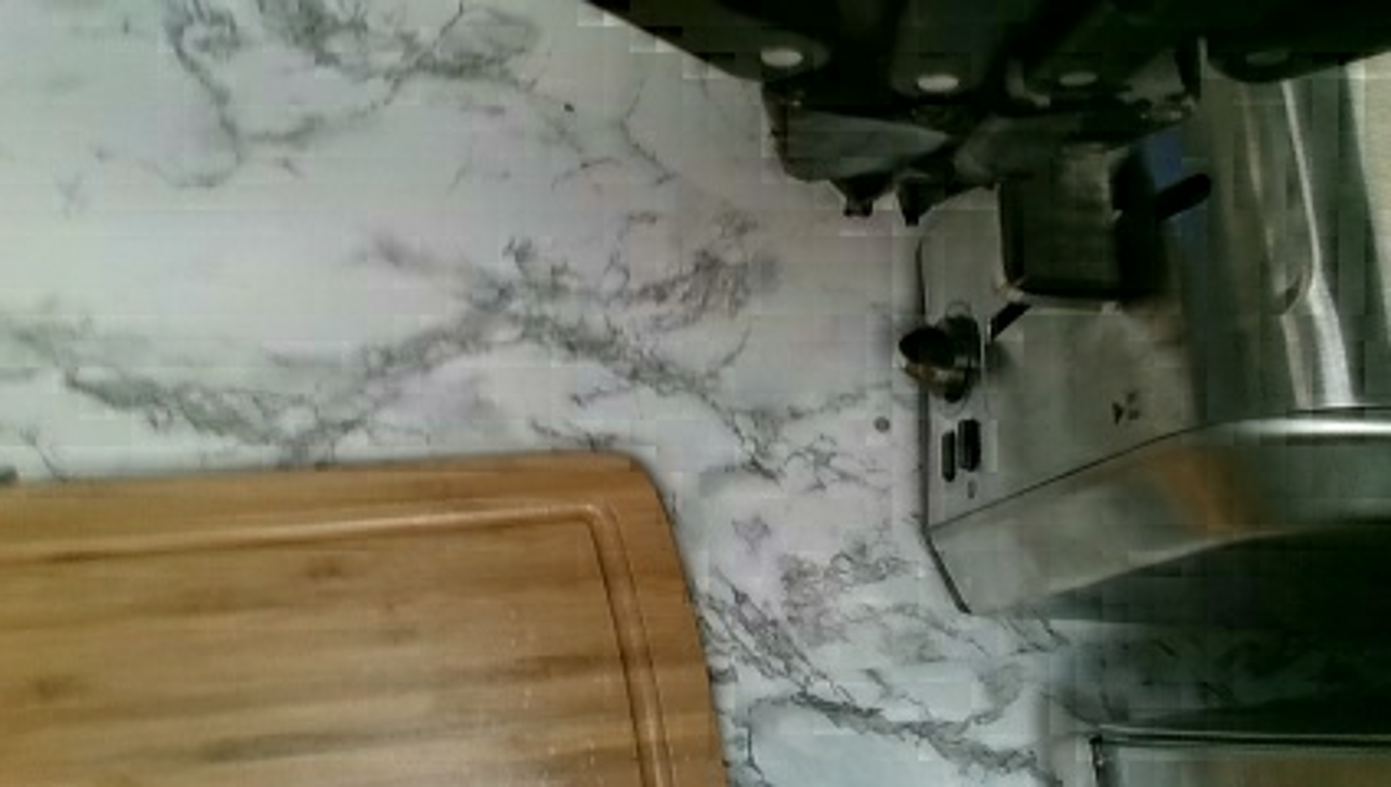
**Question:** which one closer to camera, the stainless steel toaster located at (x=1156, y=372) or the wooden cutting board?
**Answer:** The stainless steel toaster.

